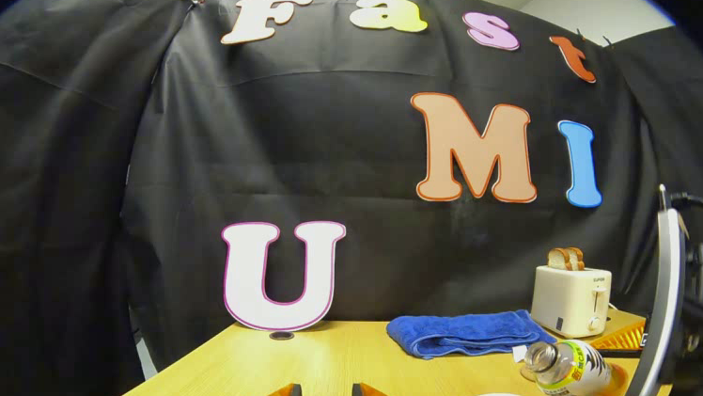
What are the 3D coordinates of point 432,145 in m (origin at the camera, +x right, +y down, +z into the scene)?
(0.205, -0.157, 0.741)

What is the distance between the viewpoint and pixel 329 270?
0.700m

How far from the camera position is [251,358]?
41.4cm

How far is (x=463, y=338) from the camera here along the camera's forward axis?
18.91 inches

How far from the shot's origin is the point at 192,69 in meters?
0.799

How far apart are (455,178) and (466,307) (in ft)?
1.291

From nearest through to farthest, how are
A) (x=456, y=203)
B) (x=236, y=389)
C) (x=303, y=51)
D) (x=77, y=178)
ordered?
(x=236, y=389) < (x=77, y=178) < (x=456, y=203) < (x=303, y=51)

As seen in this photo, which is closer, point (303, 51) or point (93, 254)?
point (93, 254)

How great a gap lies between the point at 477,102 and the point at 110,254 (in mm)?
1074

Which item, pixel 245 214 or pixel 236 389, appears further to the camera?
pixel 245 214

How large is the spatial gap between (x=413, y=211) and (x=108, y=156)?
2.587ft

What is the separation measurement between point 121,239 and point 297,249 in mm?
461

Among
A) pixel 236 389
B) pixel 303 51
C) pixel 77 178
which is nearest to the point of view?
pixel 236 389

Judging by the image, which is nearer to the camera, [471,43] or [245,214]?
[245,214]

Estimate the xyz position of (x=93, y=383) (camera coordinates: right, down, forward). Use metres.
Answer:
(-0.590, 0.437, 0.360)

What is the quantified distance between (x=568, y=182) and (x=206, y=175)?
3.560 feet

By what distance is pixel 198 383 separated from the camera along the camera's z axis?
29.2 cm

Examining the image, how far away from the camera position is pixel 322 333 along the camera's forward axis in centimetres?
60.1

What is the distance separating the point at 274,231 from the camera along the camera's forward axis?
750 mm

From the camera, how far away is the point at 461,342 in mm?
470

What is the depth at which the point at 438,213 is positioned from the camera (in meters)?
0.757

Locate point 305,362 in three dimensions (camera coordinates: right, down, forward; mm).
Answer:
(-73, 303, 420)

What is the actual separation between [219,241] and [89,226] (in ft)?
1.126
